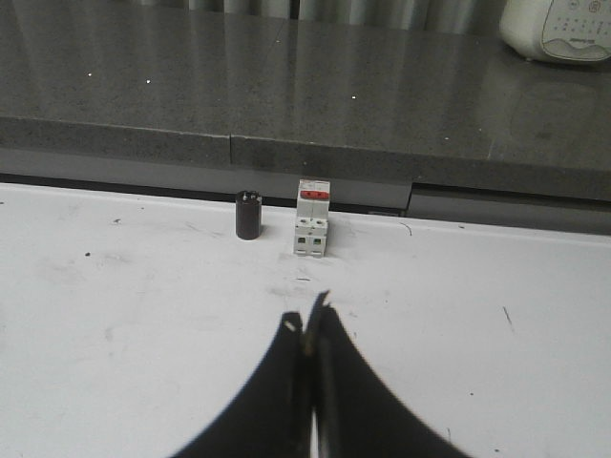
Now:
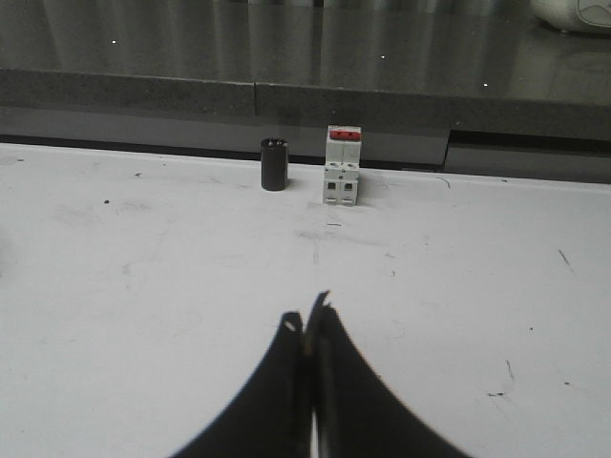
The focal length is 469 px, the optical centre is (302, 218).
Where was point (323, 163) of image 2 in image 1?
[294, 207]
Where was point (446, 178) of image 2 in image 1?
[408, 224]
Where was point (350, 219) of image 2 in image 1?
[318, 273]
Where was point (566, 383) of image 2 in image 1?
[496, 450]
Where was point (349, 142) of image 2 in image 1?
[318, 201]
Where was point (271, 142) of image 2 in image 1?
[246, 196]
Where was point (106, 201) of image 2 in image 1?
[87, 254]
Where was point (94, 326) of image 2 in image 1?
[80, 399]
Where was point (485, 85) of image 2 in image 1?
[446, 138]
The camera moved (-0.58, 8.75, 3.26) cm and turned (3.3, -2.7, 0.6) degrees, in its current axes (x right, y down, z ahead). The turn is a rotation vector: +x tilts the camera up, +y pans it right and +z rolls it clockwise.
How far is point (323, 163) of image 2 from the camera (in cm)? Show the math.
In image 1: (294, 207)
Lens distortion: small
Corrected for the turn = (294, 207) rotated by (-3.3, 2.7, -0.6) degrees = (316, 234)
Parallax in y = 234 − 163 = 71 px
Pixels from centre = 234 − 218 = 16 px
Depth = (focal length × move down − pixels from centre × move ahead) / parallax = (469 × 8.75 − 16 × 3.26) / 71 = (4103.75 − 52.16) / 71 = 4051.59 / 71 = 57.1 cm
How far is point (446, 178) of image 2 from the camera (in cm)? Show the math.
In image 1: (408, 224)
Lens distortion: small
Corrected for the turn = (408, 224) rotated by (-3.3, 2.7, -0.6) degrees = (432, 250)
Parallax in y = 250 − 178 = 72 px
Pixels from centre = 250 − 218 = 32 px
Depth = (focal length × move down − pixels from centre × move ahead) / parallax = (469 × 8.75 − 32 × 3.26) / 72 = (4103.75 − 104.32) / 72 = 3999.43 / 72 = 55.5 cm
